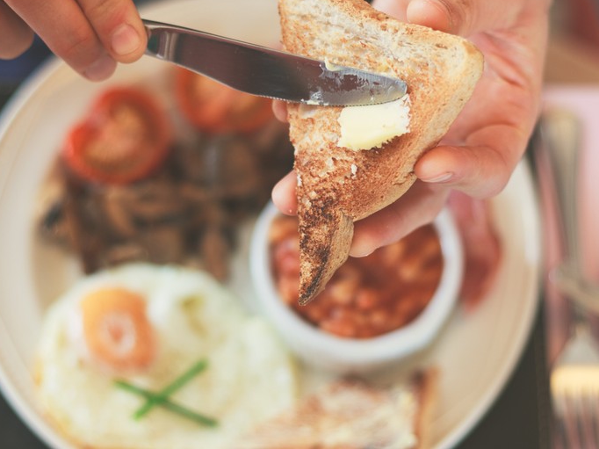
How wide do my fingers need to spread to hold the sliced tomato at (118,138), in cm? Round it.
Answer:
6
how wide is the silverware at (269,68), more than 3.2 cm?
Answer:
No
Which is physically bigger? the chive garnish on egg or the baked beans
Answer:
baked beans
